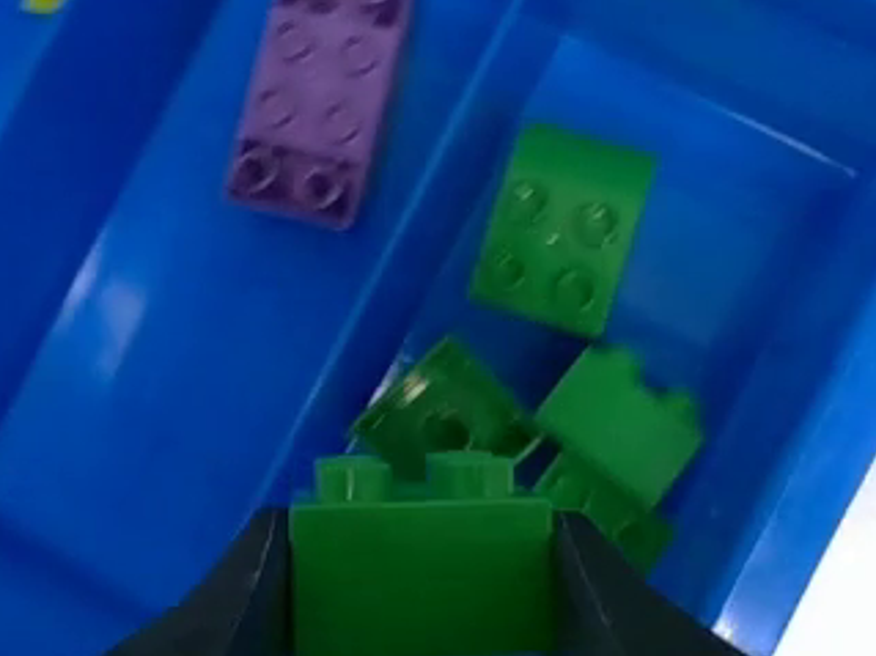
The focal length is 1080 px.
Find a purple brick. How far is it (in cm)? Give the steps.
Position in the image: (344, 6)
Endpoints: (256, 66), (389, 100)
Span in the image = sqrt((389 - 256)**2 + (100 - 66)**2) = 137 px
Actual span ~ 3.2 cm
Distance from the camera = focal length * actual span / span in the image = 1080 * 3.2 / 137 = 25.2 cm
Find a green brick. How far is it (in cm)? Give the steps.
Position in the image: (564, 226)
Endpoints: (533, 320), (590, 139)
Span in the image = sqrt((590 - 533)**2 + (320 - 139)**2) = 190 px
Actual span ~ 4.3 cm
Distance from the camera = focal length * actual span / span in the image = 1080 * 4.3 / 190 = 24.4 cm
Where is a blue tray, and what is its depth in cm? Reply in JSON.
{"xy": [124, 363], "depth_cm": 27.0}
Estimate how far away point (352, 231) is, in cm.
26.4
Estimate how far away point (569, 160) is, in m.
0.24
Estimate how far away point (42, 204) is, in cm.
24.4
